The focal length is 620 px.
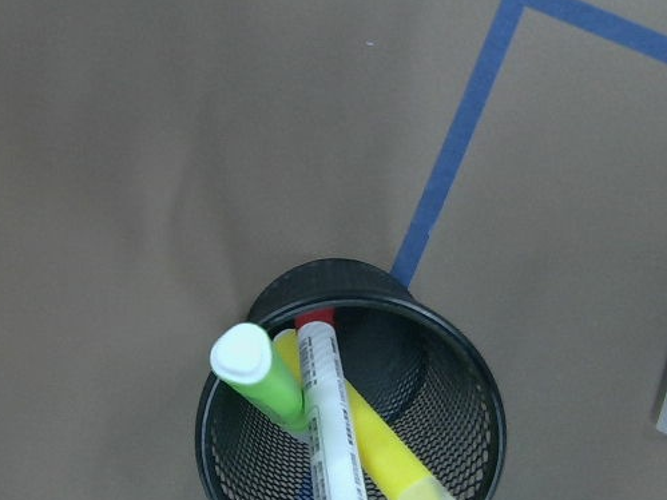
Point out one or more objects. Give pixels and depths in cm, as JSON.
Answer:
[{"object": "white-barrelled pen", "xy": [337, 488], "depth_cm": 16.6}, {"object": "yellow highlighter", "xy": [411, 480], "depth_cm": 17.1}, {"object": "green pen", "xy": [265, 377], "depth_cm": 15.0}]

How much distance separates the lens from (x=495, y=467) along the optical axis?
177mm

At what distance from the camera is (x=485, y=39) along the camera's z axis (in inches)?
10.26

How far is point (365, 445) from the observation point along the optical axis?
19.2 cm

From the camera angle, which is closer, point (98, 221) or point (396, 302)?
point (396, 302)

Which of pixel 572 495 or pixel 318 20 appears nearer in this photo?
pixel 318 20

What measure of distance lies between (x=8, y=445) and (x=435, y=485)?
203 mm

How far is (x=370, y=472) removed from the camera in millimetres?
189

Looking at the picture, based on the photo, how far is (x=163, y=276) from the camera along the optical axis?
0.265 m

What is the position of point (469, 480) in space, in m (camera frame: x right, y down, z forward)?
(0.041, 0.070, 0.188)

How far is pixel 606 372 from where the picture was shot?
27.9cm

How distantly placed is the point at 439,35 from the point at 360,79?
0.119ft

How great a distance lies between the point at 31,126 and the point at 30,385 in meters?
0.113

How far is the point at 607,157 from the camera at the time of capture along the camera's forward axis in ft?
0.879

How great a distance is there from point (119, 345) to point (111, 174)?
74 mm

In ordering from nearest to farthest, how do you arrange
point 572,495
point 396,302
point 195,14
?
point 396,302 → point 195,14 → point 572,495

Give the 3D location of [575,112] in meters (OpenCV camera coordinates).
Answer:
(0.100, -0.057, 0.266)

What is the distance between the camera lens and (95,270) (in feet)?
0.864
